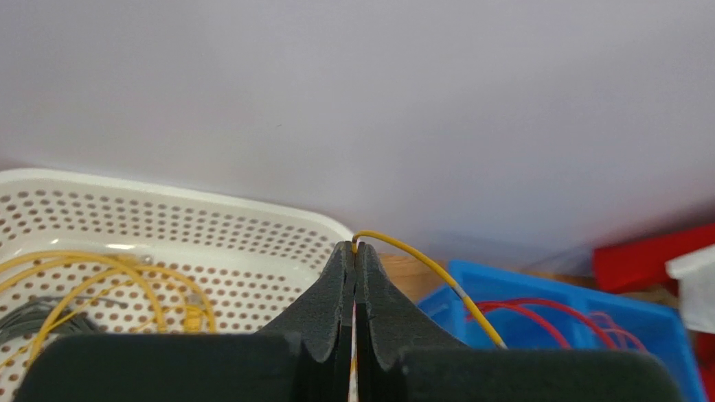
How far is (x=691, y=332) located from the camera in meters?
0.59

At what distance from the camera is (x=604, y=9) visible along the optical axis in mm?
247

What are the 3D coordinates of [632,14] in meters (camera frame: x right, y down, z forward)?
(0.157, -0.107, 0.251)

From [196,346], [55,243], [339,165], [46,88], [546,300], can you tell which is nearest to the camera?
[196,346]

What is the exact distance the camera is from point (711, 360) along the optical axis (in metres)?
0.55

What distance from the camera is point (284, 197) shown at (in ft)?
1.35

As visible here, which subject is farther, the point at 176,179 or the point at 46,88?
the point at 176,179

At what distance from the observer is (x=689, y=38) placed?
267mm

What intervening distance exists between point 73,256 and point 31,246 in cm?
3.7

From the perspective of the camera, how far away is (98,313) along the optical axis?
0.39 metres

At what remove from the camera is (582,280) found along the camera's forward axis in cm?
63.2

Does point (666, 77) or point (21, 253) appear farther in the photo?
point (21, 253)

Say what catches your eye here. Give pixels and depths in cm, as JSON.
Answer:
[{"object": "white basket", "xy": [170, 227], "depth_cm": 41.9}]

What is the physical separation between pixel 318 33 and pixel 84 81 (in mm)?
154

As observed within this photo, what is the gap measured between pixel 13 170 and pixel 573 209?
19.91 inches

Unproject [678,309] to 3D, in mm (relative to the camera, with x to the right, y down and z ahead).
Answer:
(372, 125, 511)

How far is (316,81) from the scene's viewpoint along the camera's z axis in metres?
0.29

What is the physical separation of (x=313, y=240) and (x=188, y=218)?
120mm
